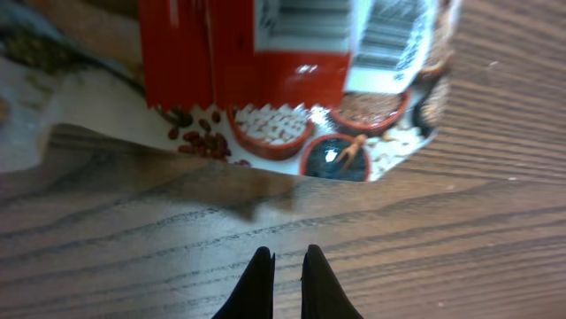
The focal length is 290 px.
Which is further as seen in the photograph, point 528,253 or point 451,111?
point 528,253

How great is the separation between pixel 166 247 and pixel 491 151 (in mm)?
135

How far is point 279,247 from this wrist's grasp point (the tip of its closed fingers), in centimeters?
2.1

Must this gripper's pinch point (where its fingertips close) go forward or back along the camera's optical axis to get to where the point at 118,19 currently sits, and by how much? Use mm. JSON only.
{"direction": "back", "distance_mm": 26}

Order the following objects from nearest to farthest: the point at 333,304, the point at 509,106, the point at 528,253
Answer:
the point at 333,304 < the point at 509,106 < the point at 528,253

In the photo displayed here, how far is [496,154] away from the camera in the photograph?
0.394 feet

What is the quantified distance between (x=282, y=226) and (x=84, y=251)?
0.07 m

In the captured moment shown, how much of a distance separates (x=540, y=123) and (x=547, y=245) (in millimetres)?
88

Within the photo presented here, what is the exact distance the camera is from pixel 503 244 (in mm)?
151

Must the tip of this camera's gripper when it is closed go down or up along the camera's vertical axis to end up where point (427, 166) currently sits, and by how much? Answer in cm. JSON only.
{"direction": "up", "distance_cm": 3.1}

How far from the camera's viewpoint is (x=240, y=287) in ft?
0.22

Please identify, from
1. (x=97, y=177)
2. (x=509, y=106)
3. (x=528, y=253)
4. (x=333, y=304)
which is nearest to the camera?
(x=333, y=304)

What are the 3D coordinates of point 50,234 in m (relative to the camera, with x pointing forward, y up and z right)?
(0.092, -0.024, -0.075)

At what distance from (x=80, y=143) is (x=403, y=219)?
4.84 inches

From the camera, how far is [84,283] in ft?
0.34

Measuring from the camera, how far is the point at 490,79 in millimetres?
102

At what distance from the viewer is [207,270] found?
11.3 centimetres

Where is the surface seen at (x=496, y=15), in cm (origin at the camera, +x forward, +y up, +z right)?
(9.2, 4.7, 6.9)

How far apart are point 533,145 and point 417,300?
0.10 metres

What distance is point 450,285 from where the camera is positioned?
0.516 ft

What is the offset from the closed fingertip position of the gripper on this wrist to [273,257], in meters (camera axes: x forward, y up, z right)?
(0.023, -0.006, -0.003)

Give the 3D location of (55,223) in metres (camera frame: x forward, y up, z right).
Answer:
(0.090, -0.020, -0.073)

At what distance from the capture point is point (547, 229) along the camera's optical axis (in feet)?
0.50

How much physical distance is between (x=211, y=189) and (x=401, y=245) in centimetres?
9.1

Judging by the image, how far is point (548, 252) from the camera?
0.16 m

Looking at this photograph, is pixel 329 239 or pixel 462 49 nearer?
pixel 462 49
